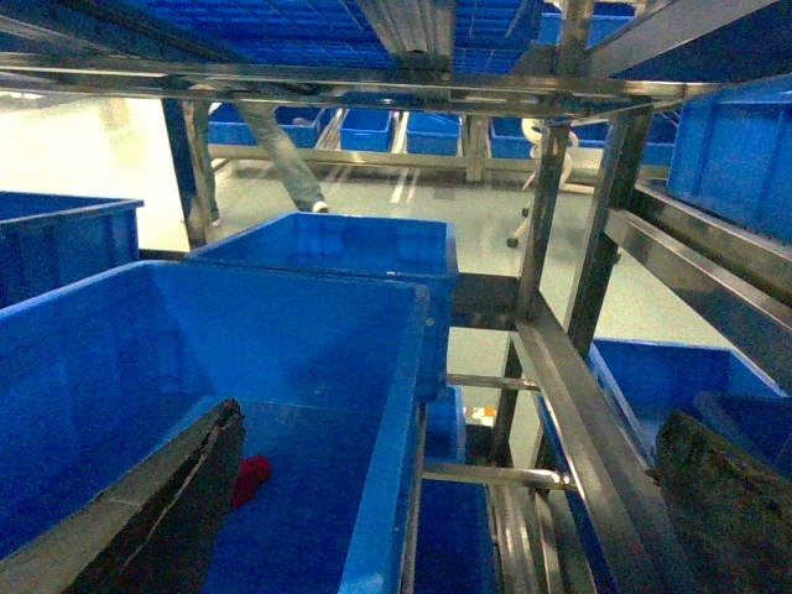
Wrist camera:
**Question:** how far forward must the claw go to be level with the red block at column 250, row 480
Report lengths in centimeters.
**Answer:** 22.0 cm.

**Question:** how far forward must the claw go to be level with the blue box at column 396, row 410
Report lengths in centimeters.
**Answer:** 14.3 cm.

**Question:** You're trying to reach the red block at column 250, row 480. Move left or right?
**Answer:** Left.

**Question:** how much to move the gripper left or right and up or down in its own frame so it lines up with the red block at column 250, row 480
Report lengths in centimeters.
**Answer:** 14.7 cm left; 27.8 cm down.

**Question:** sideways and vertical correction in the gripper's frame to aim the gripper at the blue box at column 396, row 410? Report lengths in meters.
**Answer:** 0.015 m left; 0.125 m down.

